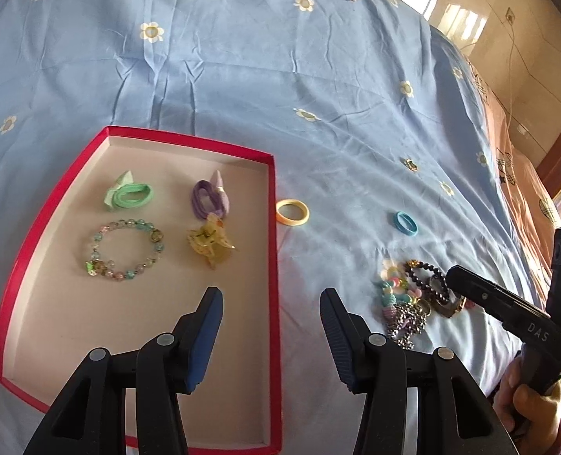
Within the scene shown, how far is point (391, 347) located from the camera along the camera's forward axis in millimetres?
70

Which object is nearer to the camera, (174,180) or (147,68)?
(174,180)

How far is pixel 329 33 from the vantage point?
0.40m

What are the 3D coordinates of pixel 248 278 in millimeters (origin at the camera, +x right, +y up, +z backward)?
(-26, -42, -196)

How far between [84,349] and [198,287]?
107 millimetres

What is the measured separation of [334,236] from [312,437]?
0.642 ft

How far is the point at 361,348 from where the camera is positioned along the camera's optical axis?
0.07 metres

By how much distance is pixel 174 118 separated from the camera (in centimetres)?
30.4

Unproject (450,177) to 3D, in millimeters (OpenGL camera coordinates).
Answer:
(453, 134, -518)

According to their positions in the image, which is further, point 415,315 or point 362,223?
point 362,223

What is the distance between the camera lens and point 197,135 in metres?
0.30

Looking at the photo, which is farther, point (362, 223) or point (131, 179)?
point (362, 223)

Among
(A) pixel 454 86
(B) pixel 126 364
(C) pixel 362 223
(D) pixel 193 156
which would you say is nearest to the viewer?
(B) pixel 126 364

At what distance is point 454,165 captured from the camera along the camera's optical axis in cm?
53.8

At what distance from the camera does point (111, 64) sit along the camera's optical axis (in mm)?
267

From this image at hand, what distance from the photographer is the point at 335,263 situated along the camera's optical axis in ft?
0.77

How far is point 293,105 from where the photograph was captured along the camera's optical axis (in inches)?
16.01

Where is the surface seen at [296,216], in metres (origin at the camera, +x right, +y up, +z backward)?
(0.017, 0.012, -0.258)

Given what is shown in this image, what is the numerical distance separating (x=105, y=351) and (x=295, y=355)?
0.14 metres

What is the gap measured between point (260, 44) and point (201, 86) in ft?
0.49

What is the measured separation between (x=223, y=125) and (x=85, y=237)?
226mm

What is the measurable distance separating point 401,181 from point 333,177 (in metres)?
0.14

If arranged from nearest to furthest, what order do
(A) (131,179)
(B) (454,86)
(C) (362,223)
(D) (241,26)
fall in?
(A) (131,179) < (C) (362,223) < (D) (241,26) < (B) (454,86)
